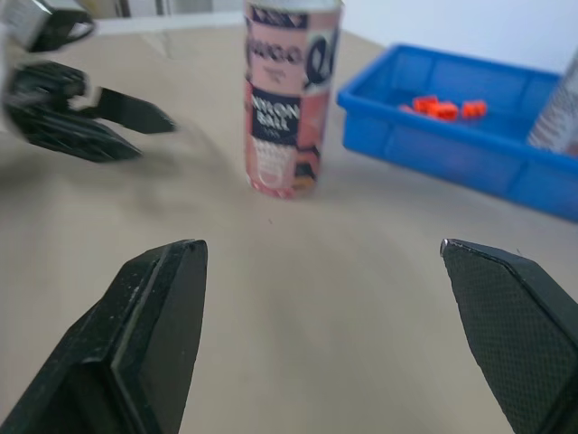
Prompt: Which is nearer to the camera, would you say: the spot at pixel (486, 331) or the spot at pixel (345, 263)?
Response: the spot at pixel (486, 331)

Prompt: The spot at pixel (208, 143) is how far from the camera? Roughly is fine. Spell it out.
Response: thirty-six centimetres

Prompt: When you look at this picture and think about how far things are from the camera, which would you say is nearer, the spot at pixel (296, 153) or the spot at pixel (376, 77)?
Response: the spot at pixel (296, 153)

Prompt: is the spot at pixel (280, 241) behind the spot at pixel (429, 80) depth-wise
(Y/N)
Response: N

Prompt: Based on this photo, what's the distance between the spot at pixel (296, 153) and the spot at pixel (280, 241)? Roughly is fine. Spell it out.
Response: seven centimetres

Prompt: need distance the spot at pixel (376, 77) to the spot at pixel (429, 80)
Roughly is fine. Spell it out.
Response: twelve centimetres

Prompt: Could you work out the distance between the spot at pixel (345, 263) and the spot at pixel (208, 143)? Roughly is fine. Spell it out.
Response: twenty centimetres

